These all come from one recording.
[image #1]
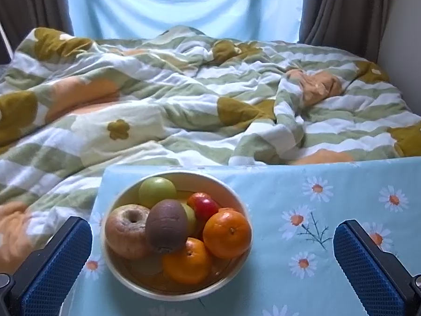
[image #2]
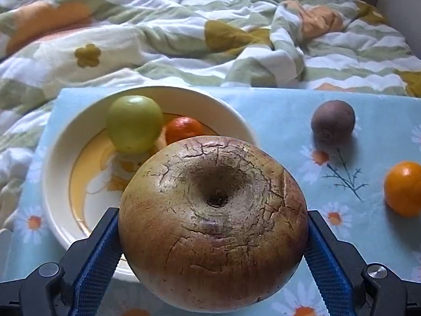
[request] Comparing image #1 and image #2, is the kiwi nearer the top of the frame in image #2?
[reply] yes
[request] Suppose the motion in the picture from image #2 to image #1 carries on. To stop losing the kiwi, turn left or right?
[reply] left
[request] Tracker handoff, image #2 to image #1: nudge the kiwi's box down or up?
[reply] down
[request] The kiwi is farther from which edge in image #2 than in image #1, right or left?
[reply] left
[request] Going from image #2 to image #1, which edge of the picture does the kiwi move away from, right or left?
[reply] right
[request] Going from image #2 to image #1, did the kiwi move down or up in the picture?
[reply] down
